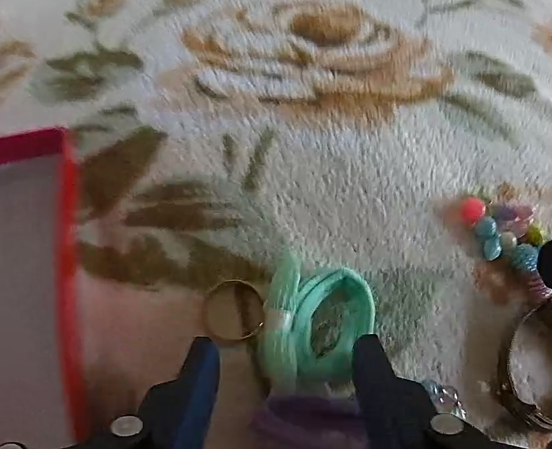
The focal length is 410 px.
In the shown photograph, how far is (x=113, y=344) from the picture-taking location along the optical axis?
0.440 feet

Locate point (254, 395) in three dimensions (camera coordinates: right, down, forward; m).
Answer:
(-0.007, 0.057, 0.130)

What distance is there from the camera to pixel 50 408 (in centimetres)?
11.3

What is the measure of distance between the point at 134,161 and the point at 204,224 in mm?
44

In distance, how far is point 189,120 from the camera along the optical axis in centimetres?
17.9

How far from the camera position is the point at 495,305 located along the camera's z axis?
149 mm

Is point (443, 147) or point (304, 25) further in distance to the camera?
point (304, 25)

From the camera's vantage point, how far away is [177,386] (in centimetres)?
9.3

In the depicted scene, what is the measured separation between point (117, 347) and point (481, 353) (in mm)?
135

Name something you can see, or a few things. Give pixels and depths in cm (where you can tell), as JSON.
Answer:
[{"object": "purple tie", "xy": [312, 431]}, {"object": "red-rimmed white box", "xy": [63, 252], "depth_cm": 12.2}, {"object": "mint hair tie", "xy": [318, 312]}, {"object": "gold ring", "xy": [232, 310]}]

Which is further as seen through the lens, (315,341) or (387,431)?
(315,341)

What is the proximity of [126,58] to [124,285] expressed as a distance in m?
0.12

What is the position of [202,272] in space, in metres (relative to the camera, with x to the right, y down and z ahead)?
(-0.027, 0.017, 0.150)

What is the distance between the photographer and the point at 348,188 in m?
0.17

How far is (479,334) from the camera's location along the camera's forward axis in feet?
0.47

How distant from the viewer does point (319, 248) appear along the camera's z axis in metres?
0.16

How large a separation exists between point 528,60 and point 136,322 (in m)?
0.30
